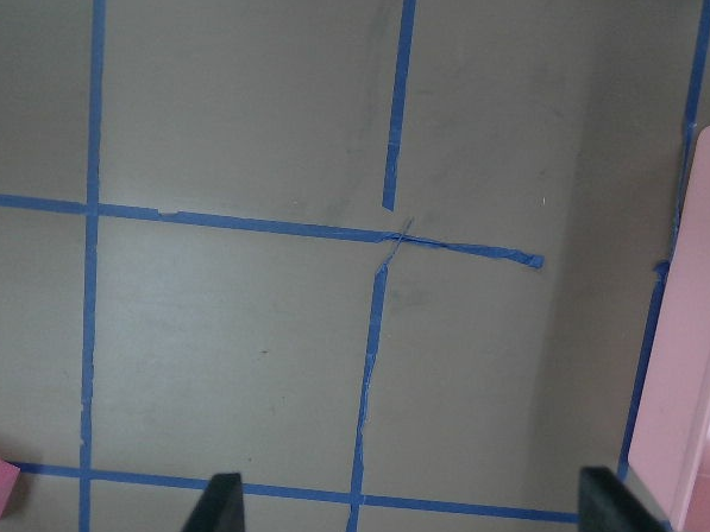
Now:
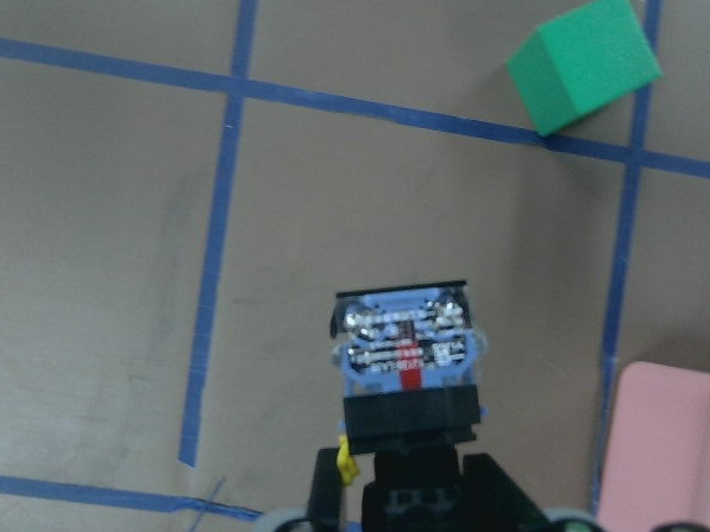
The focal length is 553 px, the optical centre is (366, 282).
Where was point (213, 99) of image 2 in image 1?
out of view
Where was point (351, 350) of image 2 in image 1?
moved
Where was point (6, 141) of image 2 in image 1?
out of view
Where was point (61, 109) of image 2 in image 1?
out of view
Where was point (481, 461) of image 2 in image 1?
on the gripper
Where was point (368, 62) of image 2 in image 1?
out of view
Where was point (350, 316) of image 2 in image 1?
moved
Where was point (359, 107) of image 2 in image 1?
out of view
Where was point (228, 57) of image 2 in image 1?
out of view
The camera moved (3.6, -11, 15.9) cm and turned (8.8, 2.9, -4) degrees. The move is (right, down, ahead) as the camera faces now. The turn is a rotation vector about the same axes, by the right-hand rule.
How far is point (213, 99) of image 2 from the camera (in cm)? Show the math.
Same point in image 1: out of view, so can't triangulate
Depth ≈ 30.8 cm
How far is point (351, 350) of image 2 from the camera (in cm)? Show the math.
Same point in image 1: it moved, so can't triangulate
Depth ≈ 12.2 cm
